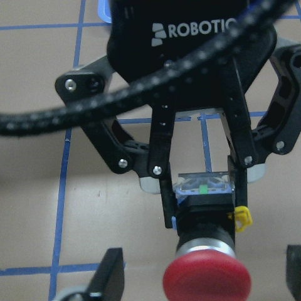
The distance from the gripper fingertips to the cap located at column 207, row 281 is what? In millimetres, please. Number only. 36
